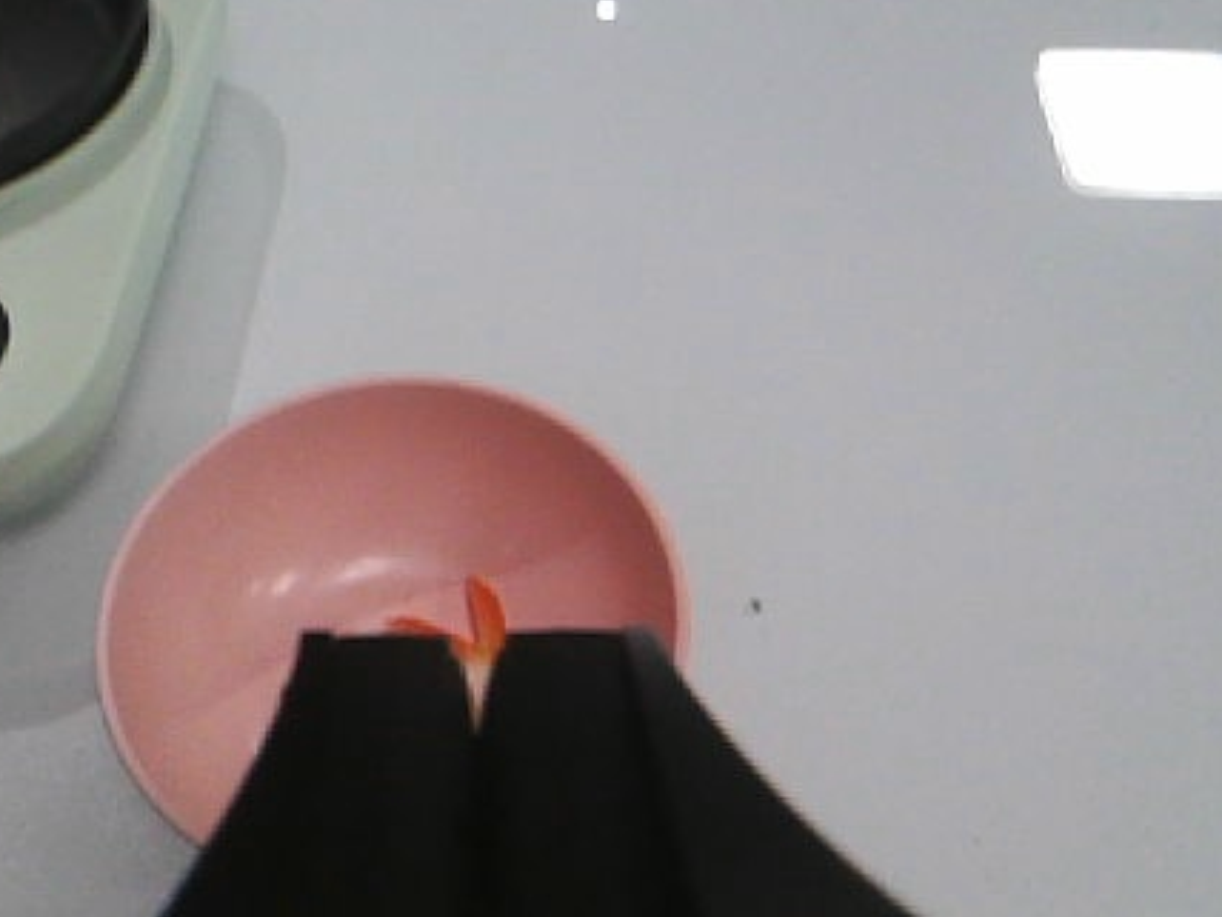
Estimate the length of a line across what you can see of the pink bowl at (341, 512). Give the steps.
Actual size ≈ 13.4 cm
Edge pixels: (102, 675), (627, 473)
Apparent size = √((627 - 102)² + (675 - 473)²) = 563 px
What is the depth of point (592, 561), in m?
0.365
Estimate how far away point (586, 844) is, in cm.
8.8
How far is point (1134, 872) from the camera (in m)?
0.339
